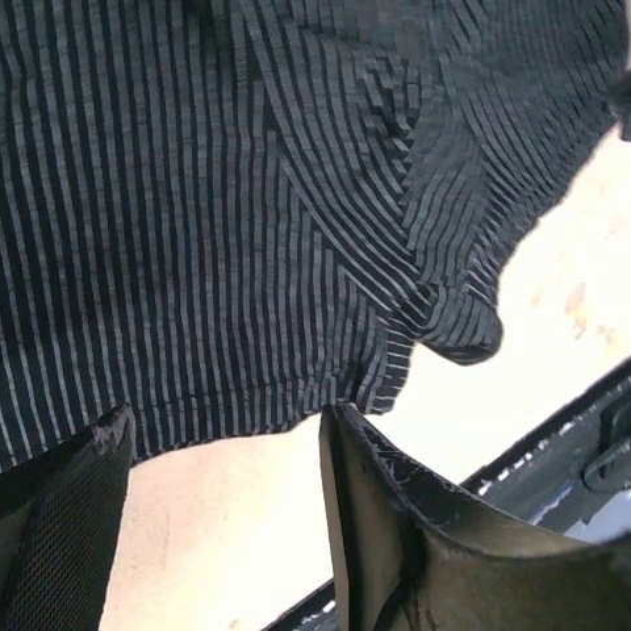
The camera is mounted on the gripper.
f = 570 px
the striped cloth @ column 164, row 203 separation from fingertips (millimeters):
73
